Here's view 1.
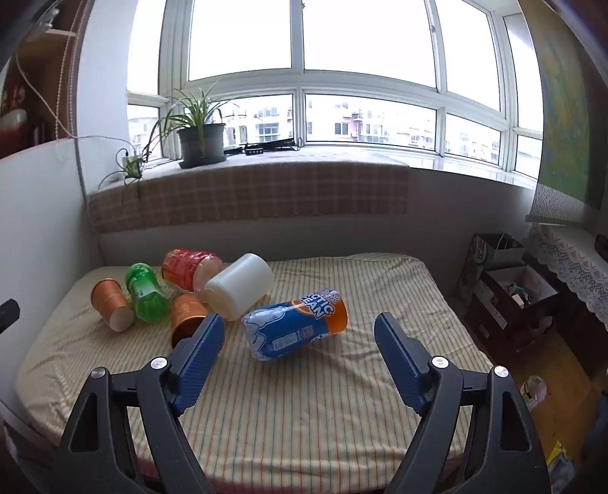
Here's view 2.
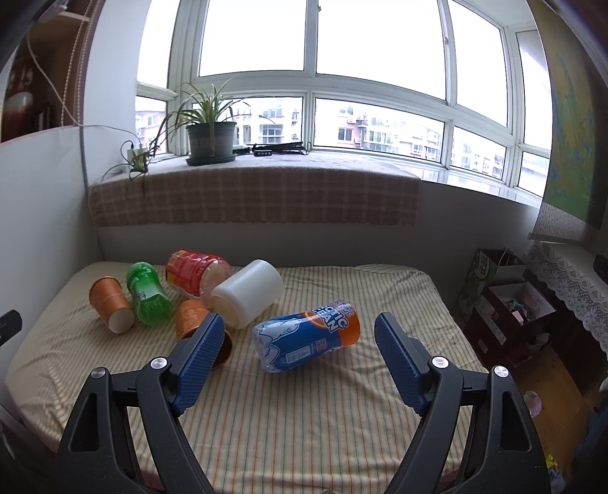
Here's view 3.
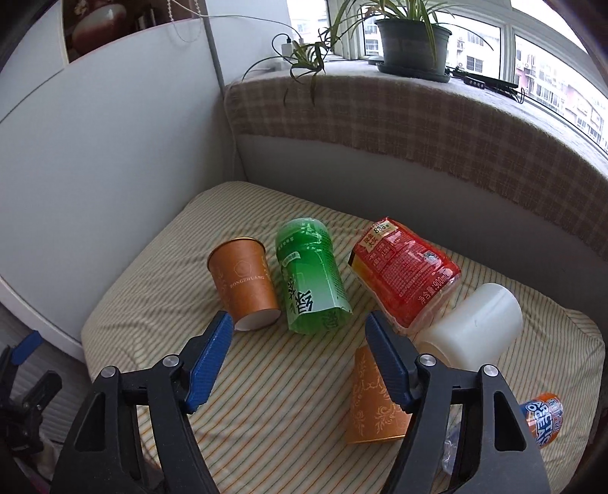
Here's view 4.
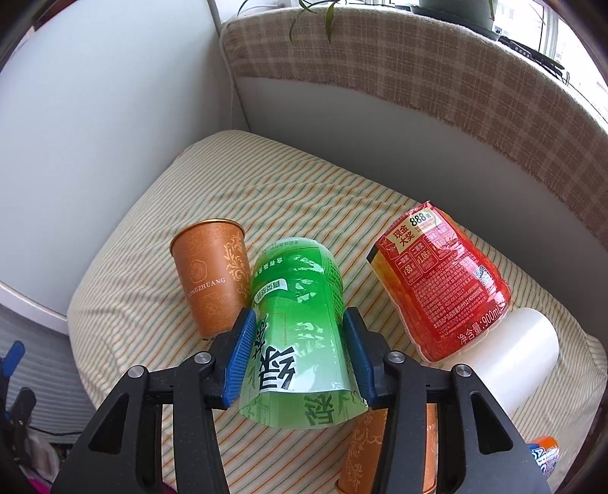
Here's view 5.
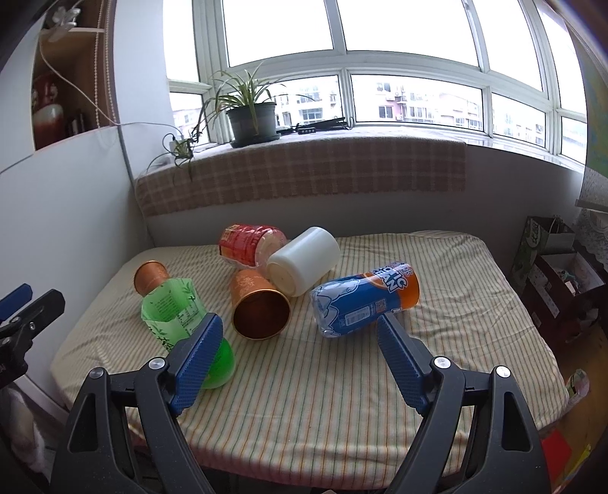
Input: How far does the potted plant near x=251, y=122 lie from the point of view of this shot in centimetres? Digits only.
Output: 54.3
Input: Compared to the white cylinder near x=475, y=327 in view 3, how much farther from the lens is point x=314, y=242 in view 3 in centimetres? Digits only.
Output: 9.7
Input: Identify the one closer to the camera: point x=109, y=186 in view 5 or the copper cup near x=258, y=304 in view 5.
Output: copper cup near x=258, y=304 in view 5
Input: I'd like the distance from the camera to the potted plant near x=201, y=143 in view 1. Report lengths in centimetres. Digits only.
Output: 53.2
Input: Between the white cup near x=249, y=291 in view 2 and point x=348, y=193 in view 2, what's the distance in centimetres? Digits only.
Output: 33.0
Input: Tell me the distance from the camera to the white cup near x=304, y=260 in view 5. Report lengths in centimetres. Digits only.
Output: 31.0
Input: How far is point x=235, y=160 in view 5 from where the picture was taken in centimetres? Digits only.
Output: 51.2
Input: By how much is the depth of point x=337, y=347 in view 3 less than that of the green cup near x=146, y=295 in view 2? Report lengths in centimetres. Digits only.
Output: 7.0
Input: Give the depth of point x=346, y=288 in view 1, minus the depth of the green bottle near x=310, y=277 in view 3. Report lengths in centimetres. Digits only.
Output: 18.2
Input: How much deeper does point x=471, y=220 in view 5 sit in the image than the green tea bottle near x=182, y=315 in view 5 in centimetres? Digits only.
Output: 32.7
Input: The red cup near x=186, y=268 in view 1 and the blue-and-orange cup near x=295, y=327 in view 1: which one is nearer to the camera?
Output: blue-and-orange cup
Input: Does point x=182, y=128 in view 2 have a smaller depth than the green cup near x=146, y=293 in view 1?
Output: no
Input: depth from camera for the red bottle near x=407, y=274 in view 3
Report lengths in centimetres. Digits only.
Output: 17.8
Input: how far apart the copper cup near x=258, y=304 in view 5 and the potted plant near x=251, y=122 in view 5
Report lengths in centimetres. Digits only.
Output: 48.4
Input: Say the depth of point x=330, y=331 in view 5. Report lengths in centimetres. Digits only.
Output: 24.2
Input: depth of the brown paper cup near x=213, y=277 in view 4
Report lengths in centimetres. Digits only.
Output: 16.0
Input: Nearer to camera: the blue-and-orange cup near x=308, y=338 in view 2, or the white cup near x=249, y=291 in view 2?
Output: blue-and-orange cup
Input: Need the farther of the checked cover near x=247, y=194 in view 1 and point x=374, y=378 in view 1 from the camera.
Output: checked cover near x=247, y=194 in view 1
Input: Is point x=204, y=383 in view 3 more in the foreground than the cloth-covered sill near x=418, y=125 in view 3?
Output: yes
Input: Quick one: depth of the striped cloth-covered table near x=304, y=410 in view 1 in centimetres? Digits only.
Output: 21.2
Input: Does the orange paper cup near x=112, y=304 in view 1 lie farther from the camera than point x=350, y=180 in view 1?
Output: no
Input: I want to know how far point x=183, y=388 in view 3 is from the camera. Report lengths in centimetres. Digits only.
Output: 6.1
